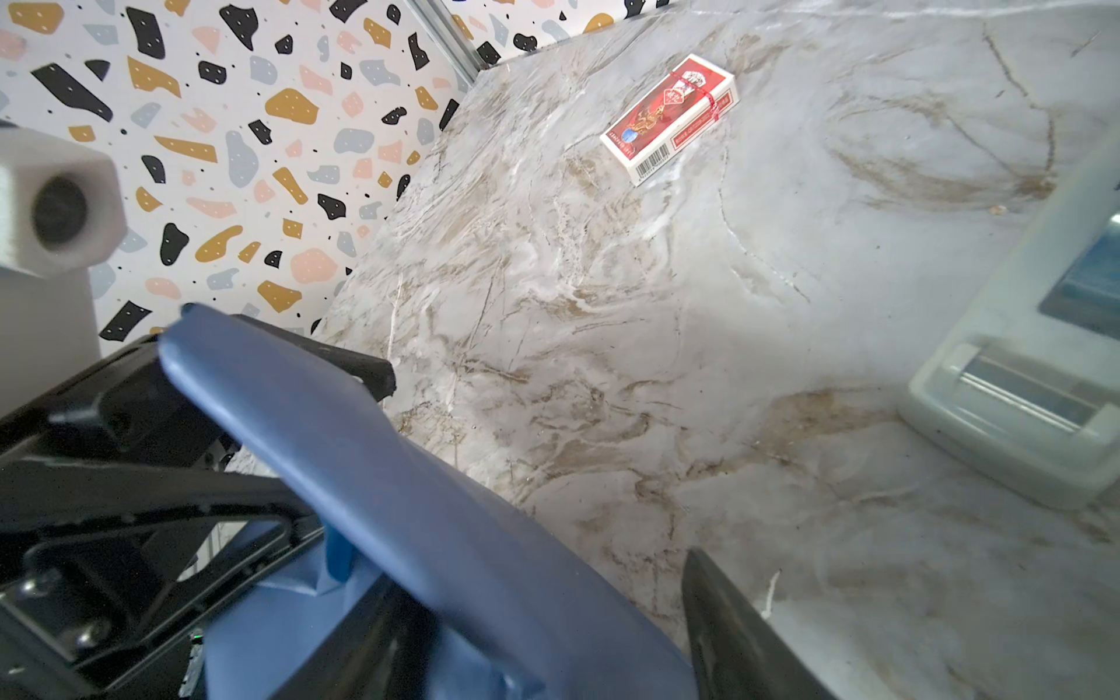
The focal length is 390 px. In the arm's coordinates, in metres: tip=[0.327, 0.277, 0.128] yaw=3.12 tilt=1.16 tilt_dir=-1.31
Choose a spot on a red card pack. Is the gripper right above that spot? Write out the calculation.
Red card pack: pixel (678, 110)
Going straight down, the gripper lands at: (547, 570)
Offset right in the image ≈ 0.062 m
Offset up in the image ≈ 0.283 m
Image right, in the arm's axes = (cos(yaw), sin(yaw)) = (cos(3.12), sin(3.12)) = (-1.000, 0.022)
Image up, in the arm's axes = (-sin(yaw), cos(yaw)) = (-0.022, -1.000)
Move = offset right · image right + offset up · image up = 0.062 · (-1.000, 0.022) + 0.283 · (-0.022, -1.000) = (-0.068, -0.282) m
Goal = tip + move = (0.327, 0.277) + (-0.068, -0.282) = (0.259, -0.005) m
Distance to move = √((-0.068)² + (-0.282)²) = 0.290 m
Lined up (within 0.02 m)? 0.290 ≥ 0.02, so no
